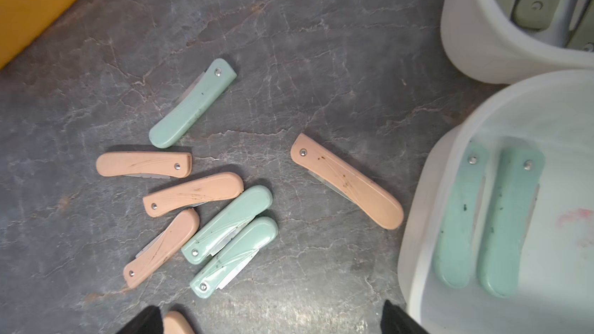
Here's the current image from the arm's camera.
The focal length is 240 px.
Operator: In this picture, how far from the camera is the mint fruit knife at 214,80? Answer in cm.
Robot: 21 centimeters
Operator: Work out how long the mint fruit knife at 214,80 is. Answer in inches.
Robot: 4 inches
